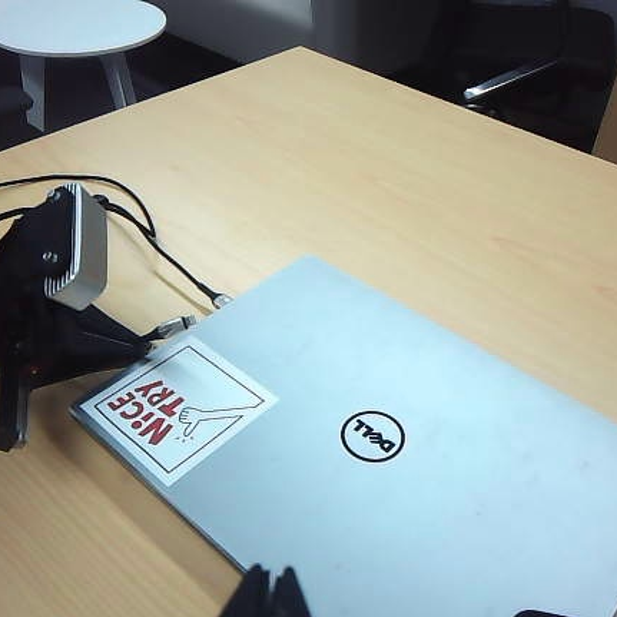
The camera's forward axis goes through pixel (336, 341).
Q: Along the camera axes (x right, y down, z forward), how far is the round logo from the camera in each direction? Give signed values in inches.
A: (0.9, 2.3, 16.1)
